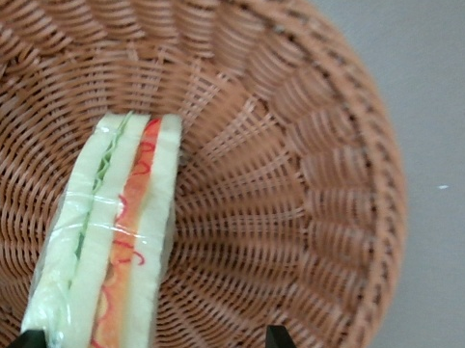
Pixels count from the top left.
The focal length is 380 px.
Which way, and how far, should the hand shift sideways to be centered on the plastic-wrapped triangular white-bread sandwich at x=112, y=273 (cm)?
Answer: 1.8 cm to the left
